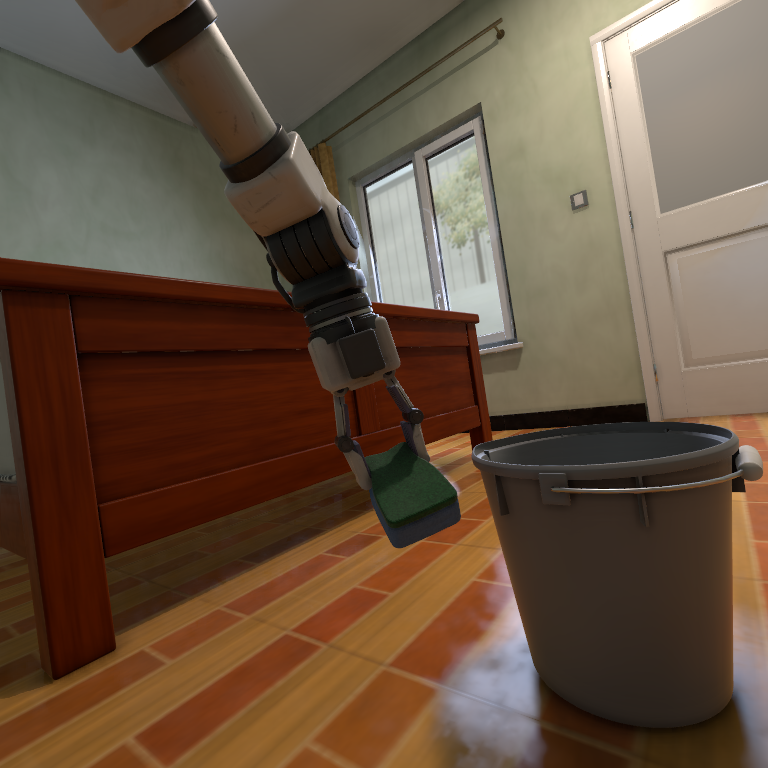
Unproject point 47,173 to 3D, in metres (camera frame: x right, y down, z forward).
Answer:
(-2.069, -1.294, 2.634)

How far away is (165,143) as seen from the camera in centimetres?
325.8

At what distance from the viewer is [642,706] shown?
412mm

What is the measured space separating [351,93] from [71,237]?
2229 mm

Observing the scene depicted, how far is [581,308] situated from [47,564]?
248.1 centimetres

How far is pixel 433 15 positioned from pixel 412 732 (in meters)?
3.584

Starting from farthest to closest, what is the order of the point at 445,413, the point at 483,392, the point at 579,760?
the point at 483,392, the point at 445,413, the point at 579,760

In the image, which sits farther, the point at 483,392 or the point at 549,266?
the point at 549,266

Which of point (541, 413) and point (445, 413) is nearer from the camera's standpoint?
point (445, 413)

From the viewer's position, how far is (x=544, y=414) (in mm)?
2558

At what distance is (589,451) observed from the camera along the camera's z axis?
633 millimetres

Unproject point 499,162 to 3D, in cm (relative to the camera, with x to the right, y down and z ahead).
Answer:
(70.6, -135.4, 261.8)

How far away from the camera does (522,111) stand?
98.87 inches

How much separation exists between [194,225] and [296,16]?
5.149 ft

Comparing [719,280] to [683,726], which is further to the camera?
[719,280]

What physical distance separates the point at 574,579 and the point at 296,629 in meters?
0.471

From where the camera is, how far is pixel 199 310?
90.4 cm

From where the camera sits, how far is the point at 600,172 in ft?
7.511

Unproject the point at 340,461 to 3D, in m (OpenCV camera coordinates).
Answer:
(-0.119, 0.212, 1.171)

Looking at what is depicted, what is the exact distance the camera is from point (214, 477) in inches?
34.77

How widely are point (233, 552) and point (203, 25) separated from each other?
1.121m

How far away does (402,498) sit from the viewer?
36.4 centimetres

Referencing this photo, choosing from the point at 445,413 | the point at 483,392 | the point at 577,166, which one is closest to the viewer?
the point at 445,413
